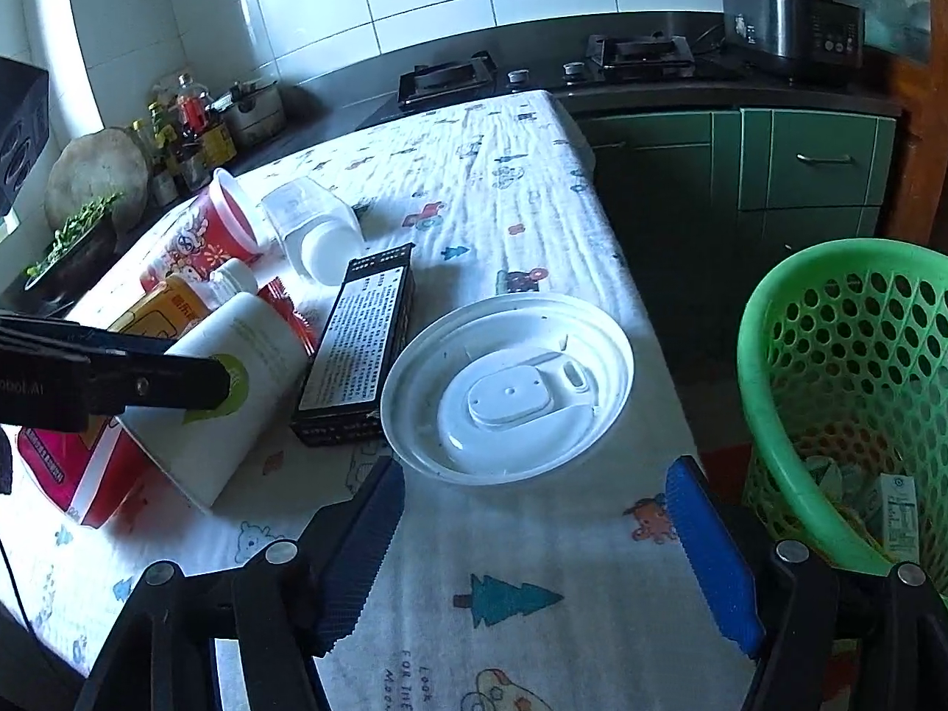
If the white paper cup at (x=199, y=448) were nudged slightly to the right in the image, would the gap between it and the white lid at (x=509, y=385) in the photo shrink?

Yes

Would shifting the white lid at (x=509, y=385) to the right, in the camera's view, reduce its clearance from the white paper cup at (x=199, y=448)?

No

